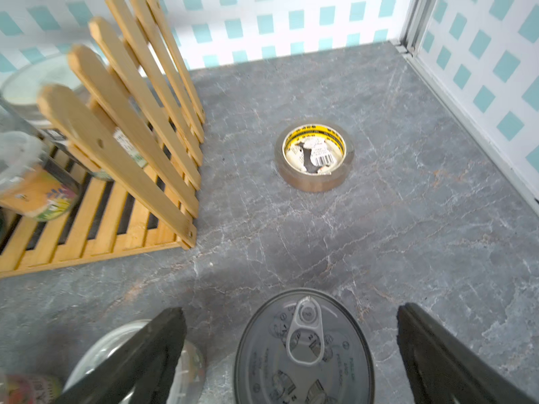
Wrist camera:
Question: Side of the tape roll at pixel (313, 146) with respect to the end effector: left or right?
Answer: Right, that's it.

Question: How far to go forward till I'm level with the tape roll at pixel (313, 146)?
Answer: Roughly 0.229 m ahead of the tips.

